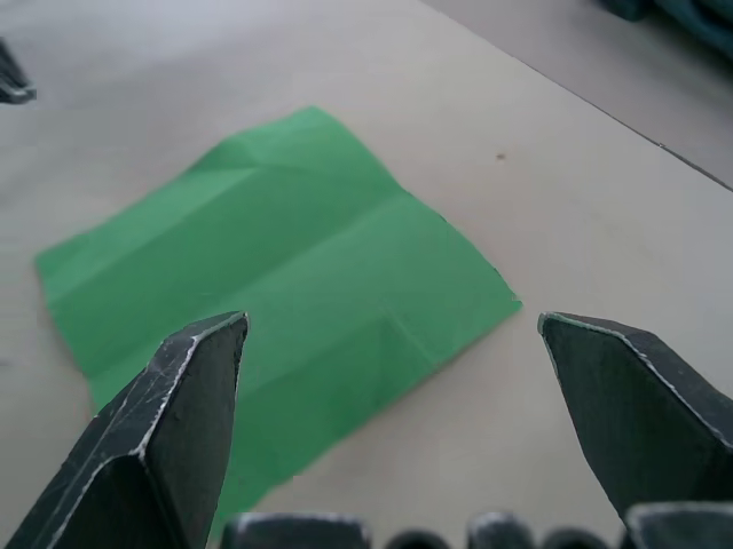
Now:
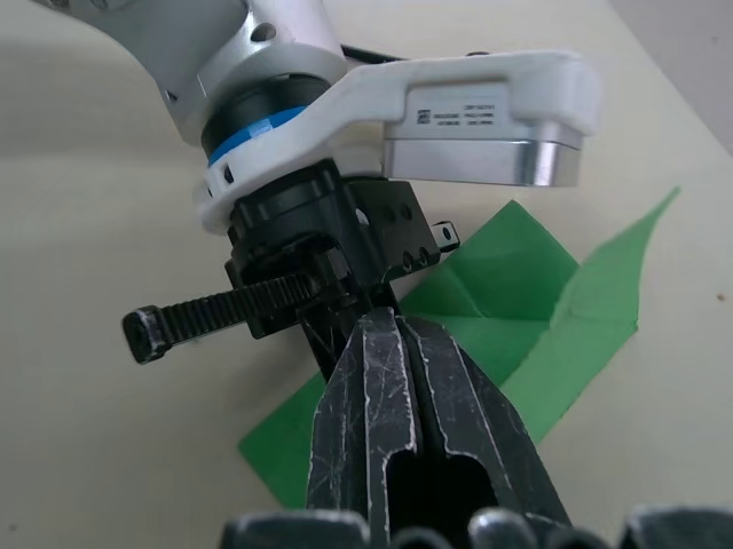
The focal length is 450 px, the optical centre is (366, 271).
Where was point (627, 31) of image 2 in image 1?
out of view
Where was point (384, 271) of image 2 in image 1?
moved
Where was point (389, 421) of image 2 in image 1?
on the gripper
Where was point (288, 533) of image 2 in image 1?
on the gripper
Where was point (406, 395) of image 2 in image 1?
on the gripper
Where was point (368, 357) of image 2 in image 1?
on the gripper
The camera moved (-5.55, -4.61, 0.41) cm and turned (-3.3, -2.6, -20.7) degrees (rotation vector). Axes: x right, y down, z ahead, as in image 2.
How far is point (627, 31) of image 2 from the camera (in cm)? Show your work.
In image 1: out of view, so can't triangulate
Estimated depth: about 29.5 cm
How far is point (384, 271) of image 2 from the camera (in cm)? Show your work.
In image 1: it moved, so can't triangulate
Estimated depth: about 11.4 cm
